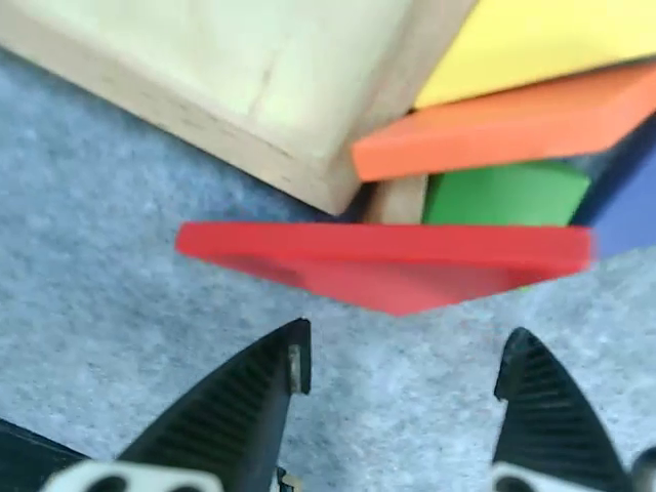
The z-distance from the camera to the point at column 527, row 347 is 11.0 centimetres.
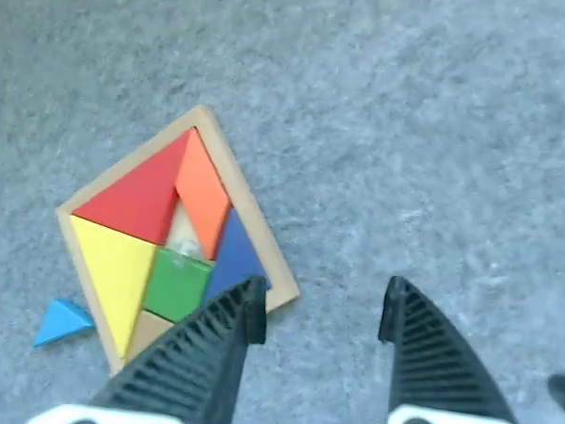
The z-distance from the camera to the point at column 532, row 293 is 17.9 centimetres.
